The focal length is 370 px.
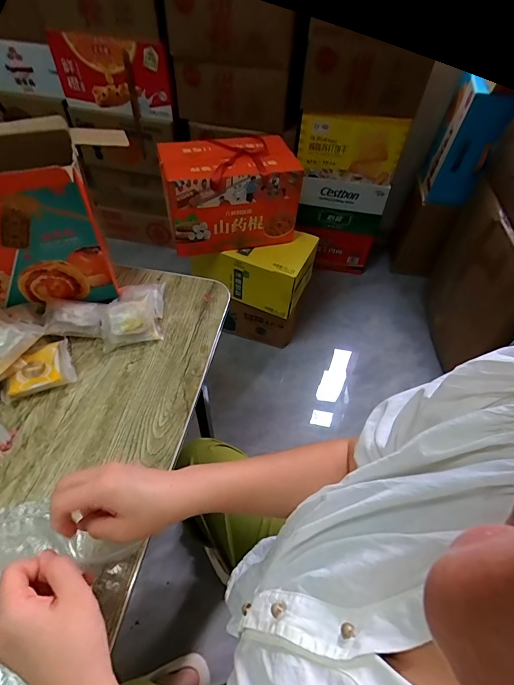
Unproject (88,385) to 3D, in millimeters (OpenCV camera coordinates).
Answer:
(-253, 64, 550)

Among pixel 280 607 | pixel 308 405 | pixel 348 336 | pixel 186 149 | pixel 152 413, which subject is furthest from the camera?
pixel 348 336

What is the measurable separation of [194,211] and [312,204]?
2.250 ft

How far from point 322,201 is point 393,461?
1.502 metres

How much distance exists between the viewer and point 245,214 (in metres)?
1.181

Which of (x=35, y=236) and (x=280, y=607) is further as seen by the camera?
(x=35, y=236)

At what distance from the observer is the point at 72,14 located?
1334 millimetres

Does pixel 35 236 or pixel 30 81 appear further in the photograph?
pixel 30 81

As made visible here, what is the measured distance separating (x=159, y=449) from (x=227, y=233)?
88.0cm

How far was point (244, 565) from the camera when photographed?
494mm

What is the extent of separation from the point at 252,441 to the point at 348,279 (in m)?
0.935

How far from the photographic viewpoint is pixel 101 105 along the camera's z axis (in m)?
1.550

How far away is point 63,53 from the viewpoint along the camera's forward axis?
1.440 meters

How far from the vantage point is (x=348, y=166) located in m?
1.436

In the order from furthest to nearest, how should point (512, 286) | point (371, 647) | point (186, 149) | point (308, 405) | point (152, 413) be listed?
point (308, 405)
point (186, 149)
point (512, 286)
point (152, 413)
point (371, 647)

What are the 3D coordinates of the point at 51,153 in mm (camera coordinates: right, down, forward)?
(-333, -306, 593)

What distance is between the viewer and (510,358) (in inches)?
9.76

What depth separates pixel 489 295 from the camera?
1.044 meters

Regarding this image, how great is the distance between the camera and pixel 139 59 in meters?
1.407

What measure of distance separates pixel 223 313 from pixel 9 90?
1712mm

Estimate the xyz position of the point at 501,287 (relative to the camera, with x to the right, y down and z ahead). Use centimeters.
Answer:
(68.0, -15.4, 101.7)

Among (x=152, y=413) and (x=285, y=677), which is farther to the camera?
(x=152, y=413)

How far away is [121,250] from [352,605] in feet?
6.801
